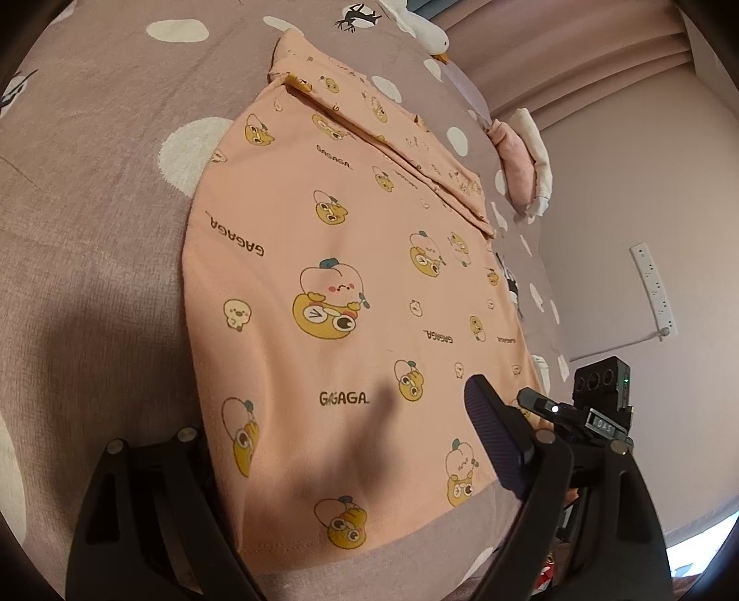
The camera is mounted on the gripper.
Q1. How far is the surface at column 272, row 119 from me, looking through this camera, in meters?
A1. 0.15

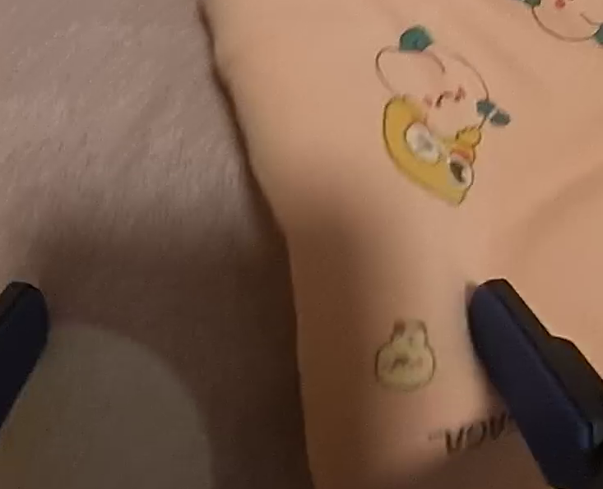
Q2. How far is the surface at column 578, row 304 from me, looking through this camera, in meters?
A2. 0.12

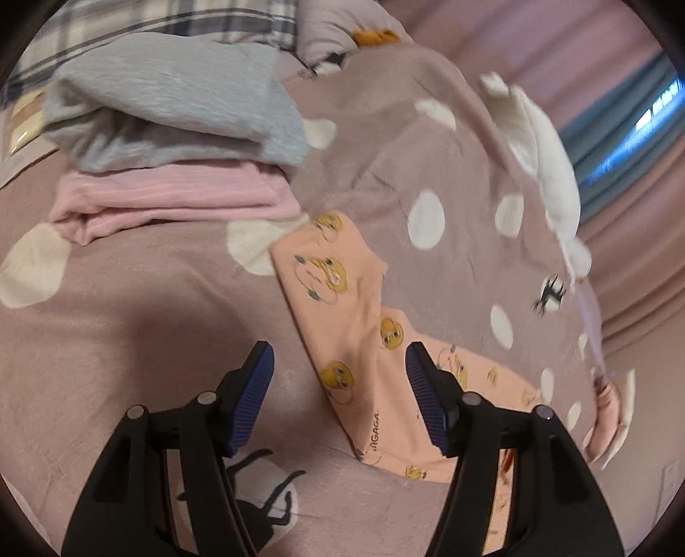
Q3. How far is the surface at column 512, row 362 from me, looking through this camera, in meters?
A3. 0.31

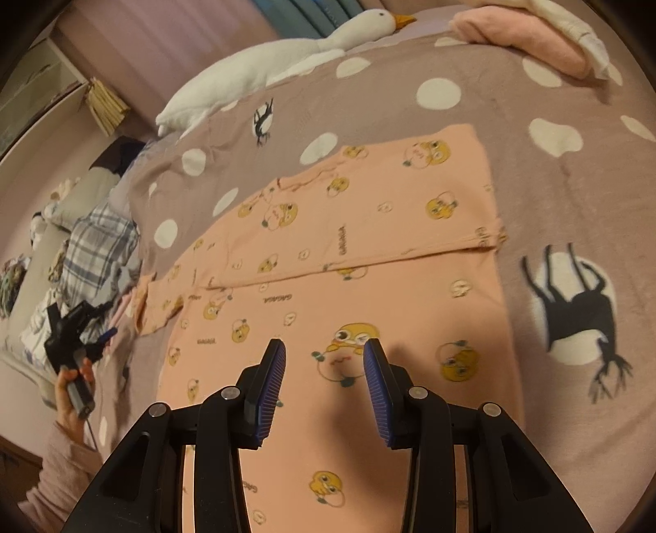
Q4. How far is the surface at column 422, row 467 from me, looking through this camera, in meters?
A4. 0.05

